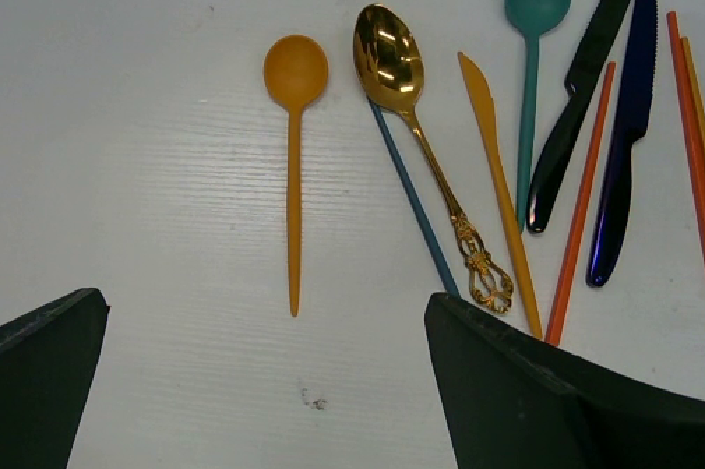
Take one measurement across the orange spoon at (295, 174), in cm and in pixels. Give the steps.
True size ≈ 17.5 cm
Edge pixels: (295, 35), (295, 314)
Size in the image = 314 - 35 = 279 px
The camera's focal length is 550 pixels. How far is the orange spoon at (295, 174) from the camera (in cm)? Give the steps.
Depth = focal length * true size / size in the image = 550 * 17.5 / 279 = 34.5 cm
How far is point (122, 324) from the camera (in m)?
0.337
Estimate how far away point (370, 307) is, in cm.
33.0
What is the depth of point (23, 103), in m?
0.367
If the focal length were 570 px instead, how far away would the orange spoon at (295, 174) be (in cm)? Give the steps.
Depth = focal length * true size / size in the image = 570 * 17.5 / 279 = 35.8 cm
